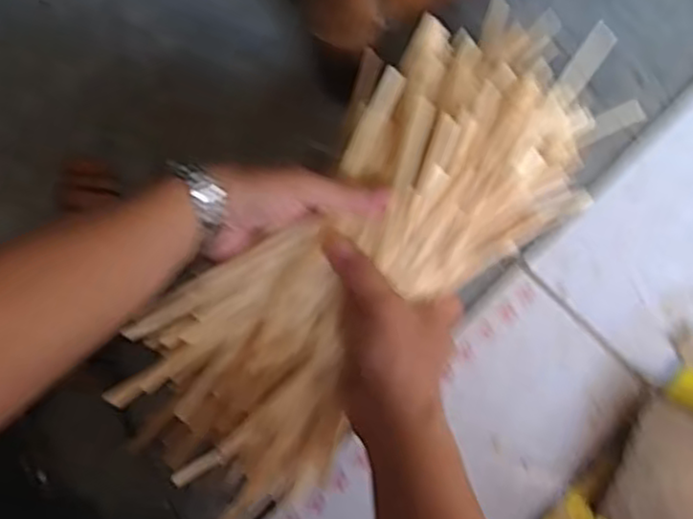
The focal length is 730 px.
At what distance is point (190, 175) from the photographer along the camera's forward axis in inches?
19.25

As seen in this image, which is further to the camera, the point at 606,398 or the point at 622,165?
the point at 622,165

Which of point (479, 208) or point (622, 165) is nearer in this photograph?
point (479, 208)

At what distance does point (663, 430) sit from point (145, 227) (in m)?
0.41

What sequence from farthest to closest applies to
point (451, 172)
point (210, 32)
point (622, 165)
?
point (210, 32) → point (622, 165) → point (451, 172)

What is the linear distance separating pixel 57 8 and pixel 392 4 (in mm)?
358

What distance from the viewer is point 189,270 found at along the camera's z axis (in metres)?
0.52

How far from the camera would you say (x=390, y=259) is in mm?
508

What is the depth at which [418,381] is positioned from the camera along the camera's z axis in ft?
1.46

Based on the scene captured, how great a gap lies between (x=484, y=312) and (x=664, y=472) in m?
0.18

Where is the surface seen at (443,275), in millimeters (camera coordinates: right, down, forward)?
(70, 12, 519)

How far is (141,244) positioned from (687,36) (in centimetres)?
54.2

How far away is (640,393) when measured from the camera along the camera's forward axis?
568mm

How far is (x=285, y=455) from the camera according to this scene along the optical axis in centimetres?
50.1

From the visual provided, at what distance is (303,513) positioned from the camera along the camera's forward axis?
57.6 centimetres

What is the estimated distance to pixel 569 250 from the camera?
61.9 cm

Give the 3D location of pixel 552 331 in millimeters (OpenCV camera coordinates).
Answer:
(171, 59, 595)

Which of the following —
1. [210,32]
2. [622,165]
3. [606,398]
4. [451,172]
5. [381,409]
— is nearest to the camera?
[381,409]

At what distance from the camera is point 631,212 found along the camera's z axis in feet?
2.04

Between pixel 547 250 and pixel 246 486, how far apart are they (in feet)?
1.04

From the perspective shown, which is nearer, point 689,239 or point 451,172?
point 451,172

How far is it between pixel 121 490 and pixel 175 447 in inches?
3.46

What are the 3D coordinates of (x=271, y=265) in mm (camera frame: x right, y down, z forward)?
(-53, 4, 518)
